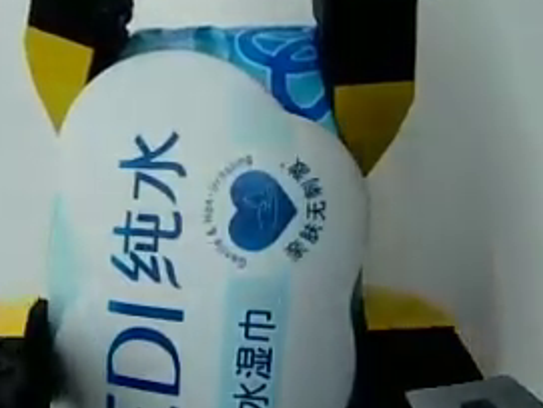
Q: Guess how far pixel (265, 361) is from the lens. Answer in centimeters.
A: 8.6
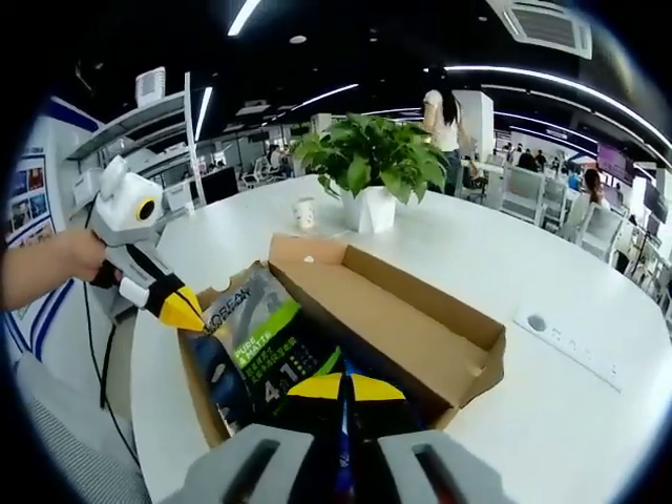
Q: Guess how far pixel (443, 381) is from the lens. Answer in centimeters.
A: 14.4
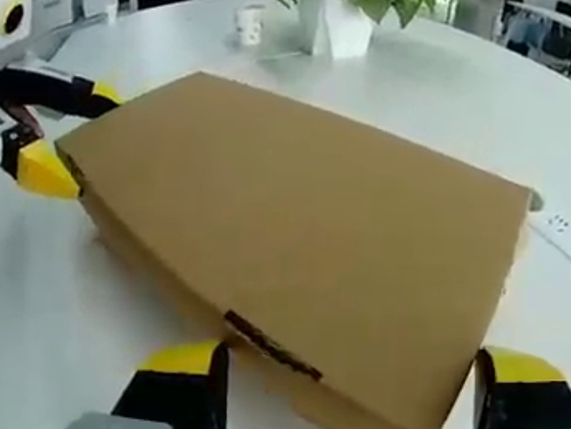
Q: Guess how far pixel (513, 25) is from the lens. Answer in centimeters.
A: 308.4
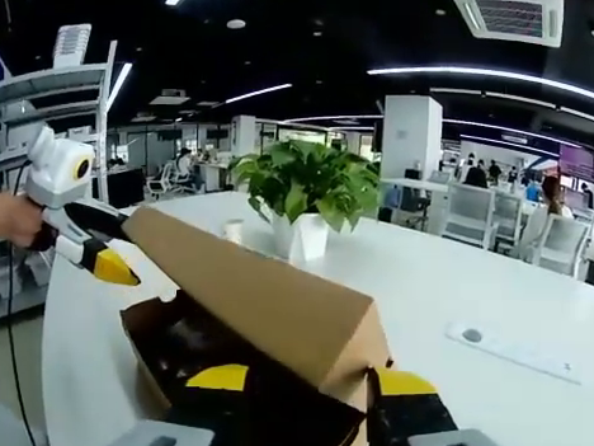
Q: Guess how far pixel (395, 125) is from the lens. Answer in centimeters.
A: 524.6
